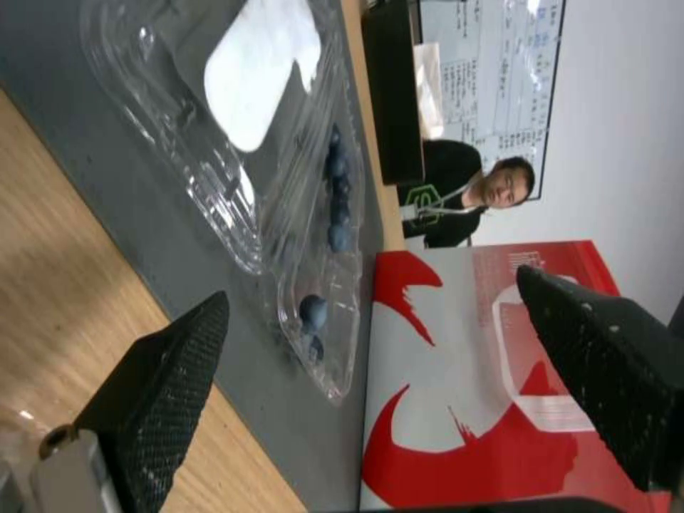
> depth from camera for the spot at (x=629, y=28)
about 85.3 inches
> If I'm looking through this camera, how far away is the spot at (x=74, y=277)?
about 4.0 inches
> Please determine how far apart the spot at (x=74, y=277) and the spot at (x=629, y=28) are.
about 118.5 inches
